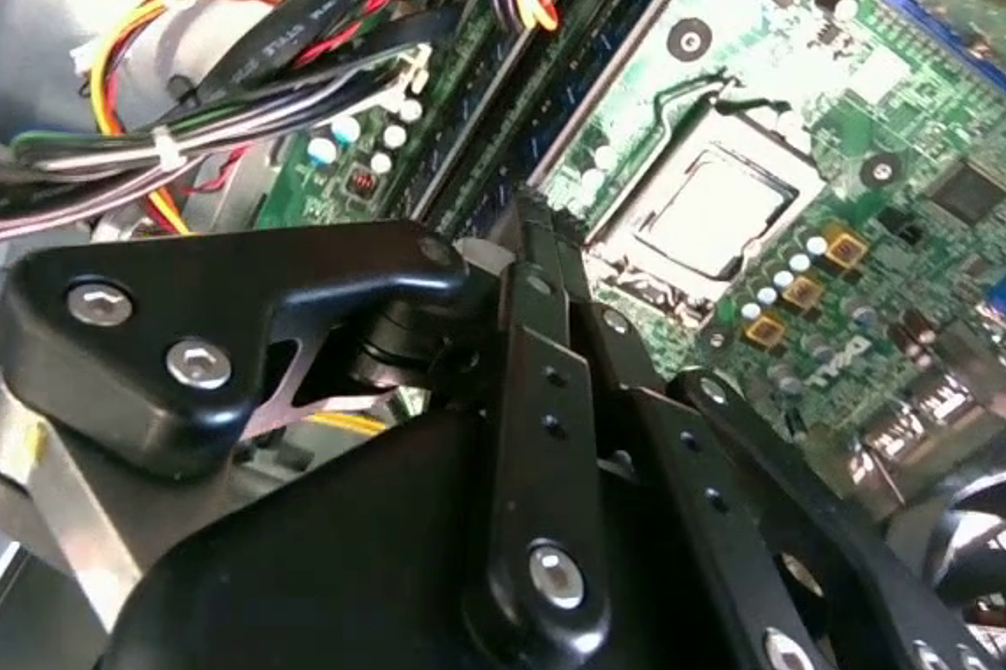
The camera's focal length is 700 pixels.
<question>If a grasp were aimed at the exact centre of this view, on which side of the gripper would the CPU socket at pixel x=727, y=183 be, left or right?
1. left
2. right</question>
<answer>2. right</answer>
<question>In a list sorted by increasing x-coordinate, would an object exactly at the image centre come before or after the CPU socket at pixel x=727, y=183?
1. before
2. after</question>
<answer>1. before</answer>
